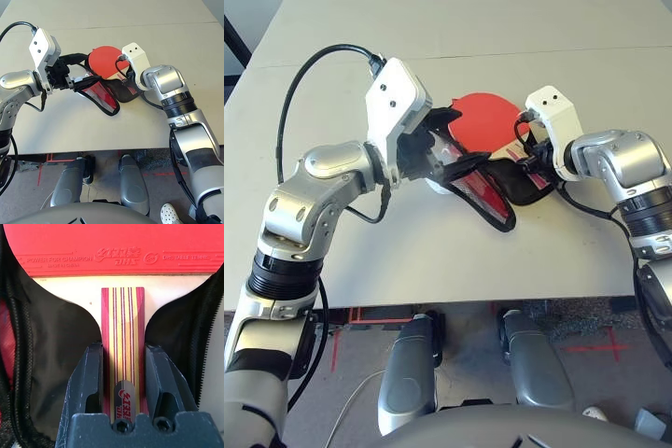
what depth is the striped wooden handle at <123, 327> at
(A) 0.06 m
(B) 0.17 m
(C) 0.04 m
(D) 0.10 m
D
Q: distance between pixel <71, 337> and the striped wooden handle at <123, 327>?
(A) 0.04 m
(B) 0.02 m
A
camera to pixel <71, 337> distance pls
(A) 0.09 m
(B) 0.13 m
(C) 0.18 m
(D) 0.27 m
B
